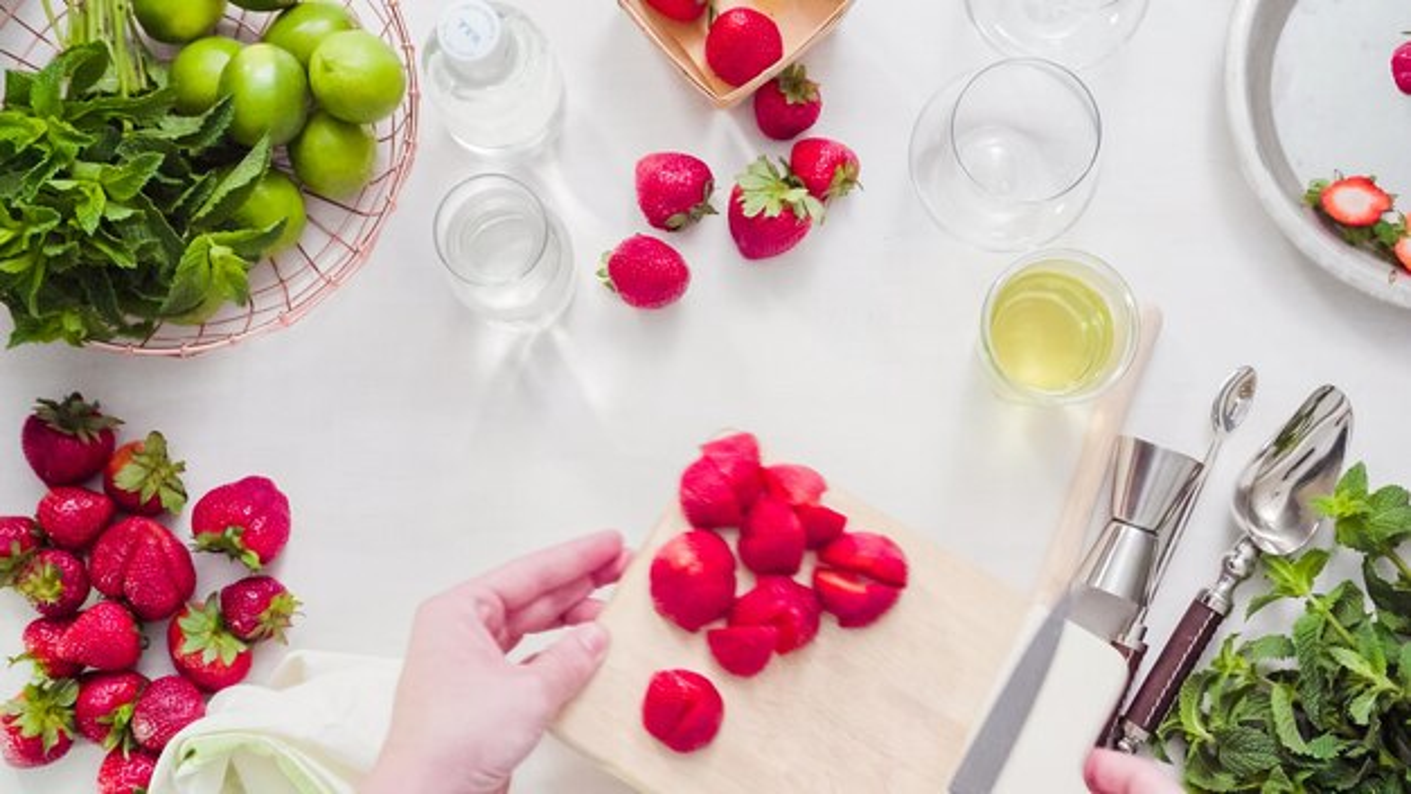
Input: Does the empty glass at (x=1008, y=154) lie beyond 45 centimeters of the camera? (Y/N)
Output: Y
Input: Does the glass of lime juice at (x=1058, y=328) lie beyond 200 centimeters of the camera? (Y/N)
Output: N
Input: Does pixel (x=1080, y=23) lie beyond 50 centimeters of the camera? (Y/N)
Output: Y
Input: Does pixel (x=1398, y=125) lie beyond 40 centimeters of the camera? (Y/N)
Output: Y
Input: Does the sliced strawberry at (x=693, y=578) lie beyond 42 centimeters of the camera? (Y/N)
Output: Y
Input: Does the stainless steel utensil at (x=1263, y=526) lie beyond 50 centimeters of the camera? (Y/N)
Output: Y
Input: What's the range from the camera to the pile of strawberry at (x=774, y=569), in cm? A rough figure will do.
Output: Roughly 97 centimeters from the viewpoint.
